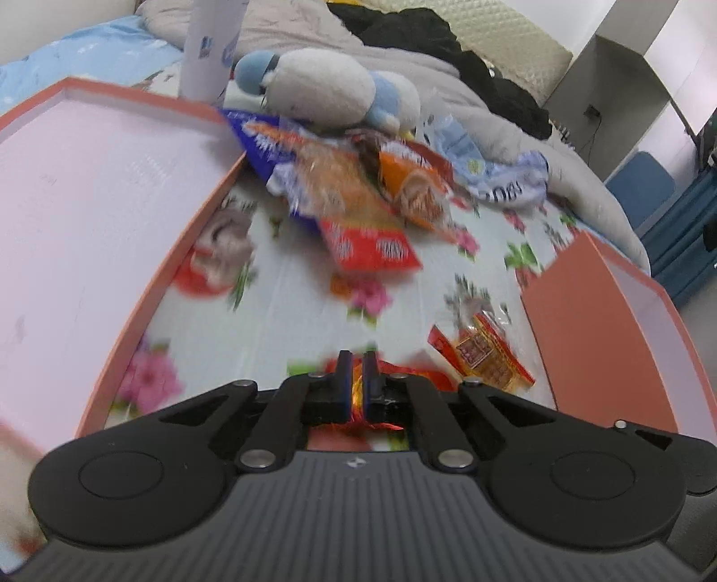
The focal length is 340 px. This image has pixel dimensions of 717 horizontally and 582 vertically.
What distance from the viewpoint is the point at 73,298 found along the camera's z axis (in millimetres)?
161

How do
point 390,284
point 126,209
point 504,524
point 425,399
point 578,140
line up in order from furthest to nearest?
point 578,140 → point 390,284 → point 126,209 → point 425,399 → point 504,524

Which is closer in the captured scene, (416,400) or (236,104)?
(416,400)

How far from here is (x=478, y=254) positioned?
1.278 feet

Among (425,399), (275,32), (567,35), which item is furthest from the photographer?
(567,35)

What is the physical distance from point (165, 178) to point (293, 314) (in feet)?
0.58

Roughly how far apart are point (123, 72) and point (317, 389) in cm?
57.1

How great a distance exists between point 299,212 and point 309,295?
66 mm

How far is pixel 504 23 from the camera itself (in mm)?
1289

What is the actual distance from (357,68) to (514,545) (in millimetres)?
439

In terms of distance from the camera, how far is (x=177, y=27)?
444mm

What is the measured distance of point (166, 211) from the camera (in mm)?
239

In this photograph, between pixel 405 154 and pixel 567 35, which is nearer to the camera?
pixel 405 154

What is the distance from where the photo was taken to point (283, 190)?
0.27 metres

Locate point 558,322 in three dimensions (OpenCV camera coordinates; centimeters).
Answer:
(21.4, 4.5, 31.2)

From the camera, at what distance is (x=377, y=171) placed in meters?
0.36

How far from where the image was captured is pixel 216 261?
235 mm

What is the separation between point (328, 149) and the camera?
0.31 meters

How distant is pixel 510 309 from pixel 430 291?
114mm

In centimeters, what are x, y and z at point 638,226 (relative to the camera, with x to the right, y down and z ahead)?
(146.8, -28.3, 127.8)

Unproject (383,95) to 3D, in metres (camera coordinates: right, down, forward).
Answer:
(0.033, -0.244, 0.392)

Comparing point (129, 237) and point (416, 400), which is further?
point (129, 237)

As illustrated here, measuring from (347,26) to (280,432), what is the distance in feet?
3.46
